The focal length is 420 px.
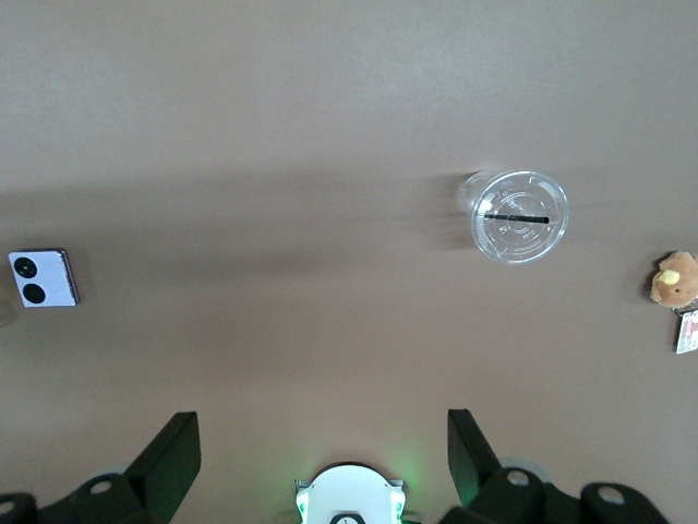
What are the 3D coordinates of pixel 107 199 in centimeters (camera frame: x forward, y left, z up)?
(57.1, 33.3, 8.8)

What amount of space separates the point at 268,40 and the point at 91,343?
51.6 centimetres

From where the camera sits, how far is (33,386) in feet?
2.227

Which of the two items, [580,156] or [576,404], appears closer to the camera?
[580,156]

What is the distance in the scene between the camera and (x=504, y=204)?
42.5 cm

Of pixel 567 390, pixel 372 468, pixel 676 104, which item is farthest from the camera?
pixel 372 468

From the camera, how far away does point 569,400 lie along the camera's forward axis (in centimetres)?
66.0

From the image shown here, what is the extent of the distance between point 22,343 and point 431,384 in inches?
25.23

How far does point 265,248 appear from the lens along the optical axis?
1.932 ft

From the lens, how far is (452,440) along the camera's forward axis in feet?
0.468

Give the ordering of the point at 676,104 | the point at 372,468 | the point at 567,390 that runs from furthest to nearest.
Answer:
1. the point at 372,468
2. the point at 567,390
3. the point at 676,104

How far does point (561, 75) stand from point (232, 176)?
428mm

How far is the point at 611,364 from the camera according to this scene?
0.637 m

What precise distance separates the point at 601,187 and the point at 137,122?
0.607 m

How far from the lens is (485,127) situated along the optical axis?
20.78 inches

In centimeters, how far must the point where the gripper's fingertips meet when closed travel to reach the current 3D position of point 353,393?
52.3

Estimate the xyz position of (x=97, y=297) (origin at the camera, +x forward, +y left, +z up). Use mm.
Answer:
(621, 377, -50)

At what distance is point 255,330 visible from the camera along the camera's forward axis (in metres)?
0.633

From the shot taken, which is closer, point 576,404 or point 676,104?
point 676,104

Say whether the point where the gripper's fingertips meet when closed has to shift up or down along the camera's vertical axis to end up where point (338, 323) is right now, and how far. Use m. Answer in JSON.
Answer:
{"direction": "down", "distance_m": 0.029}

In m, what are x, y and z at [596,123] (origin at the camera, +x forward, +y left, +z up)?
(0.523, -0.305, 0.175)

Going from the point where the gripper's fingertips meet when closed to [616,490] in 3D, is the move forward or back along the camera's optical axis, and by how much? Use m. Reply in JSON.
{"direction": "back", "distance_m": 0.069}

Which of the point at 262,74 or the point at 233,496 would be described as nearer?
the point at 262,74

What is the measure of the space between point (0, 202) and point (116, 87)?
0.784ft

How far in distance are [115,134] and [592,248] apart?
0.656 meters

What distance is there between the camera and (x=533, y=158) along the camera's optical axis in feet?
1.769

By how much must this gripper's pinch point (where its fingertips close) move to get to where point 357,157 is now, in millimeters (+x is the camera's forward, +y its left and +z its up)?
(381, -18, 196)
